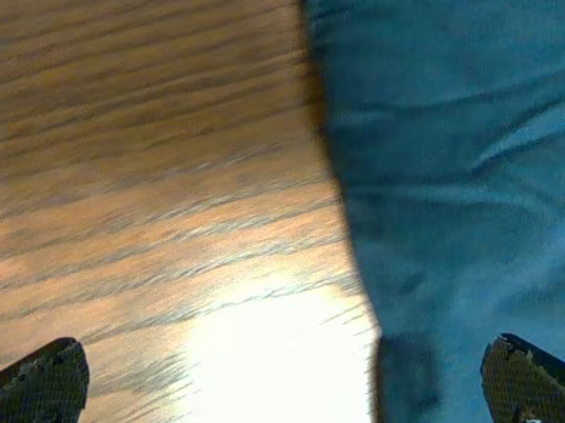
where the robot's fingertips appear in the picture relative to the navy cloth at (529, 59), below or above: below
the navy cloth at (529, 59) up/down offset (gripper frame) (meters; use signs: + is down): -0.04
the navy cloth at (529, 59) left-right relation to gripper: right
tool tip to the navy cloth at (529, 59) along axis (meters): 0.11
